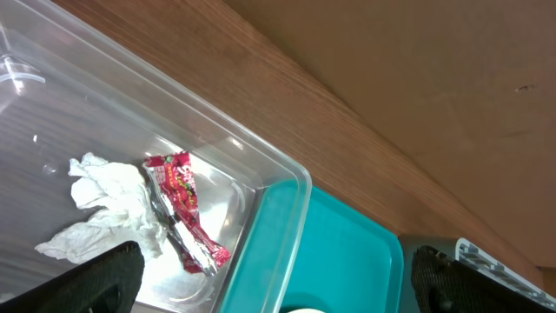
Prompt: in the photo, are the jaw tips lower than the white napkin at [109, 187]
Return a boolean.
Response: True.

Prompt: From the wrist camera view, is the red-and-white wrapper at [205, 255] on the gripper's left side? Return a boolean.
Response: True

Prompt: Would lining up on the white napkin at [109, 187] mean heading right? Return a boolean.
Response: False

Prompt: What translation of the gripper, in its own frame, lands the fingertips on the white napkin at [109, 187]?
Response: Go 162 millimetres left, 72 millimetres down and 158 millimetres forward.

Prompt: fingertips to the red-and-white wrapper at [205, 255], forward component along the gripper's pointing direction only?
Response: 139 millimetres in the pointing direction.

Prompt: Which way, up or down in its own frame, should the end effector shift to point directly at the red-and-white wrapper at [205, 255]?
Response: You'd move down.

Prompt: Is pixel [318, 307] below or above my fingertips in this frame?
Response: Pixel [318, 307] appears below the fingertips in the frame.

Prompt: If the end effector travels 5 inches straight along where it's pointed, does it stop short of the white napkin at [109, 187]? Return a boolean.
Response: True

